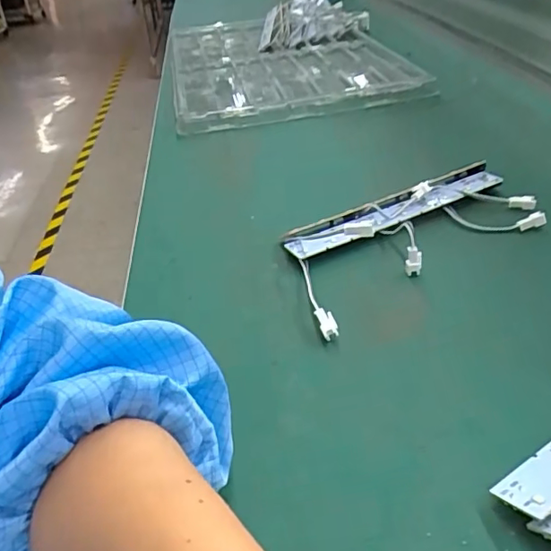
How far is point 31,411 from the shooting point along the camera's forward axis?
0.631ft

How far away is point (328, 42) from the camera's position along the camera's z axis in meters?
0.87

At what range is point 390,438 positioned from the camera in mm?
278

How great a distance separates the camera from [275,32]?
90.7 cm

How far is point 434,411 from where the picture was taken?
296mm

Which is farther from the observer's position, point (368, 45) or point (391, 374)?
point (368, 45)

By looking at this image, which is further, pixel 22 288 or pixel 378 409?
pixel 378 409

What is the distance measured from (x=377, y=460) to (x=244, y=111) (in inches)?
18.34

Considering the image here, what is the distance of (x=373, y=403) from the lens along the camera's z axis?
0.30 m

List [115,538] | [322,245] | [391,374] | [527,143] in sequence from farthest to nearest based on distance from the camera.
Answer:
[527,143] → [322,245] → [391,374] → [115,538]

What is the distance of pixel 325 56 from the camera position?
0.84m

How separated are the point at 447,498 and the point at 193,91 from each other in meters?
0.63

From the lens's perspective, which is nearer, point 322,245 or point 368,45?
point 322,245

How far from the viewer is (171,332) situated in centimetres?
23.4

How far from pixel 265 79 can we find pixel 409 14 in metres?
0.40

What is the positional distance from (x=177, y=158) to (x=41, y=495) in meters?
0.50

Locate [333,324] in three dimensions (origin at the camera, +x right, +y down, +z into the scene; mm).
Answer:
(35, 30, 333)

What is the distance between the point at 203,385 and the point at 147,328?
0.04m

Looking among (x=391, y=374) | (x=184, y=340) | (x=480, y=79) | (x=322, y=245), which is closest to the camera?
(x=184, y=340)

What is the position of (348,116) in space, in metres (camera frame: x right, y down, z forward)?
(0.086, -0.190, 0.643)

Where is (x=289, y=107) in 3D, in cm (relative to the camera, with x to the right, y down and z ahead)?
(1.7, -19.9, 63.5)

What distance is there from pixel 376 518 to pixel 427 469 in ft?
0.13

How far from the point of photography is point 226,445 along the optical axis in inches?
9.94
